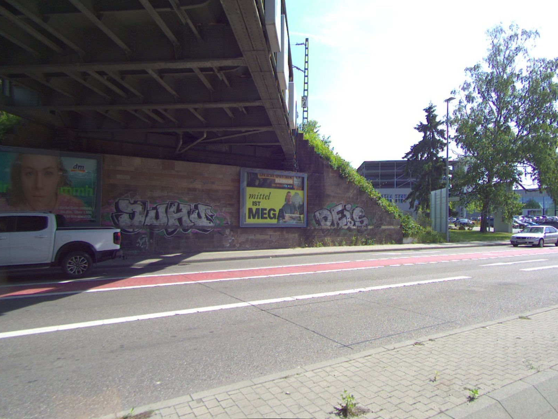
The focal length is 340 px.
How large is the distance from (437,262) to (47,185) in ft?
48.1

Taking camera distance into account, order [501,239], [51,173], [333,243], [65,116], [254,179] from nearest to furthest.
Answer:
[51,173]
[65,116]
[254,179]
[333,243]
[501,239]

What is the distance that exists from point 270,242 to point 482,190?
2796 cm

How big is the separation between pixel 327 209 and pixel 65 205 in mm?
12993

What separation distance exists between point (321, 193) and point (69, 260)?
1336 cm

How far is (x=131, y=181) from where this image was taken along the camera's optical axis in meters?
14.8

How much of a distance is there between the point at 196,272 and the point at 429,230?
772 inches

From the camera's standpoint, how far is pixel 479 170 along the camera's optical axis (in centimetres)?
3582

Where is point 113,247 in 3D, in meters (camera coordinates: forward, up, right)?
(10.20, -1.10, -4.91)

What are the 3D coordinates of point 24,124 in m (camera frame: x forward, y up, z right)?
(13.35, 3.18, -9.90)

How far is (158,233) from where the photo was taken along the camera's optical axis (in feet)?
49.8

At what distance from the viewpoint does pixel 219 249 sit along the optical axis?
52.7 feet

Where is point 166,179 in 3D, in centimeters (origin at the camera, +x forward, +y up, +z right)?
(1551, 131, -509)

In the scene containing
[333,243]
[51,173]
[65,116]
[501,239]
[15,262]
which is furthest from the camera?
[501,239]

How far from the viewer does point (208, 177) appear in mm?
16467

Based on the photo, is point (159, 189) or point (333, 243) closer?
point (159, 189)

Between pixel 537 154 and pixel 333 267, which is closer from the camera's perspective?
pixel 333 267

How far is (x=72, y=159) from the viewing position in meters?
13.5

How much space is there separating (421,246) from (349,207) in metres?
4.76

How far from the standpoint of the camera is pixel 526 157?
32.0 meters

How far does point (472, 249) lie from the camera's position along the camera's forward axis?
59.5 feet

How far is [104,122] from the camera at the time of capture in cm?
1448

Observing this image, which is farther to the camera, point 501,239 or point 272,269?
point 501,239
